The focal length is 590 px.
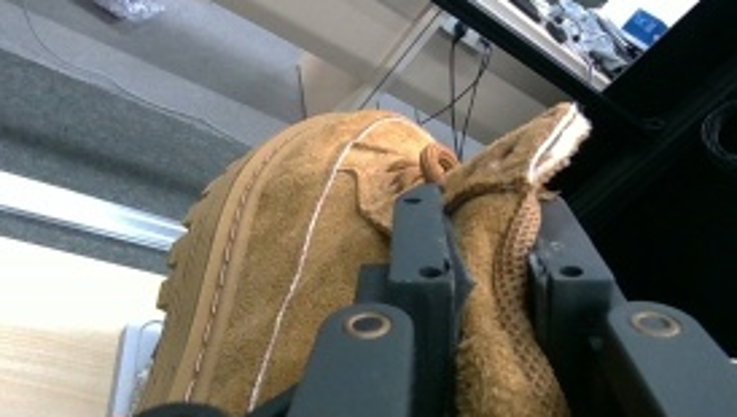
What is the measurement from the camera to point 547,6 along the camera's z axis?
1781mm

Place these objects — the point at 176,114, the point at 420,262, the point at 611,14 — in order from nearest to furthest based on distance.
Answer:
the point at 420,262 < the point at 176,114 < the point at 611,14

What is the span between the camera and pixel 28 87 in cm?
139.9

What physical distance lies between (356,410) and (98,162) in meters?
1.455

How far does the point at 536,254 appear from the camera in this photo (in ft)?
0.292

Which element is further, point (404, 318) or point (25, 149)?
point (25, 149)

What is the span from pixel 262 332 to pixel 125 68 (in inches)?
65.61

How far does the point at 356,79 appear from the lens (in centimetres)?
168.7

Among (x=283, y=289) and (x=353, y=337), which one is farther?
(x=283, y=289)

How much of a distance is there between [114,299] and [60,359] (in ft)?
0.189

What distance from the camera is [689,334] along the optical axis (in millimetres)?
64

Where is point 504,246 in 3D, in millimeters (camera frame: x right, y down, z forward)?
(22, 6, 94)

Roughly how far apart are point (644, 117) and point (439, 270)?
4.559 ft

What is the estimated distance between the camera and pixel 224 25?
209.4 centimetres

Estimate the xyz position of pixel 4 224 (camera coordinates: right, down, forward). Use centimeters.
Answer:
(-67.0, 2.9, 114.8)

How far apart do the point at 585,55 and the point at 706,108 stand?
59.1cm

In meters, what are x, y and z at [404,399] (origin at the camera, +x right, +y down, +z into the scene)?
(0.004, 0.019, 0.059)

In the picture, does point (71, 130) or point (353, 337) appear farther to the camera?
point (71, 130)

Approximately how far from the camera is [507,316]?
3.40 inches

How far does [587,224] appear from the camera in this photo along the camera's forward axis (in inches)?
55.61

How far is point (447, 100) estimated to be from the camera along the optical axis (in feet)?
5.660

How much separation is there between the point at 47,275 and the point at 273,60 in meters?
1.817

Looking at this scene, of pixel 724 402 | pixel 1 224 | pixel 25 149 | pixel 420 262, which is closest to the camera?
pixel 724 402
